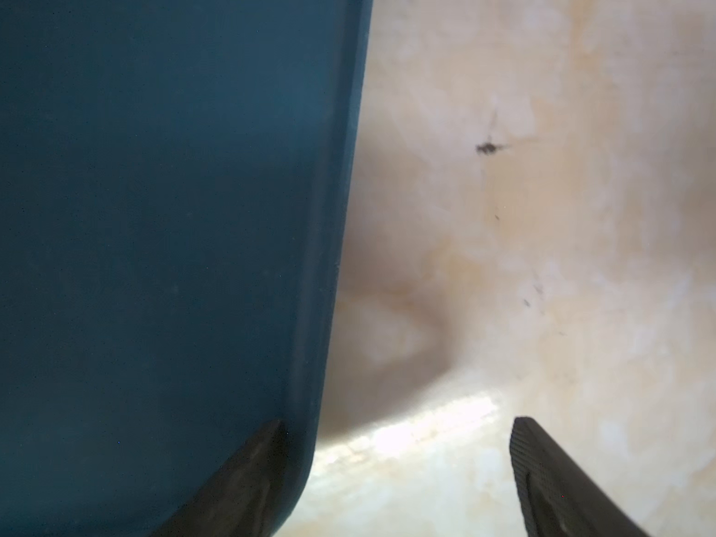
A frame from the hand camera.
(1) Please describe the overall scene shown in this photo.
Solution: A dark, smooth item with a raised edge fills the left side of the view, beside a lighter, mottled area with dark specks and a bright patch of light. Two dark gripper tips are visible along the bottom edge.
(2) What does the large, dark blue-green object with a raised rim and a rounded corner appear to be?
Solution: A tray
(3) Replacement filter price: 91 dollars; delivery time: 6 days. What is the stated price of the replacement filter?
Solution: 91 dollars
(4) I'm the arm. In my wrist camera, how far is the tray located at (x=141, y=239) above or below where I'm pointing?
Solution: Up: 0.06 m.
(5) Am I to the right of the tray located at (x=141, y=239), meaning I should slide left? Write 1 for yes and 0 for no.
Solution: 1
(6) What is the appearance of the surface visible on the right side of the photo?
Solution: It is a pale, beige and cream mottled surface with a few dark marks.
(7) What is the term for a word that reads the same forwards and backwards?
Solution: A palindrome
